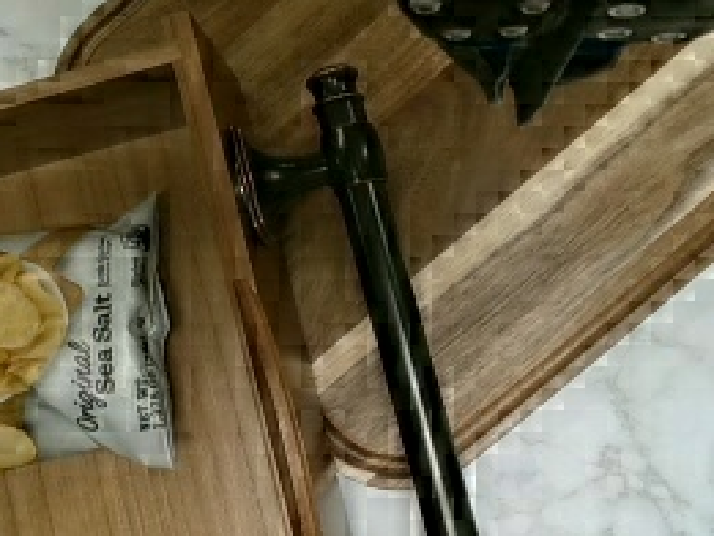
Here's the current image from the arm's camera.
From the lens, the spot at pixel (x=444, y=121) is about 440 mm away.
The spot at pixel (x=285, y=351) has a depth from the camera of 373 mm.
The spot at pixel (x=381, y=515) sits 439 mm from the camera.
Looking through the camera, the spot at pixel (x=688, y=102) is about 429 mm away.
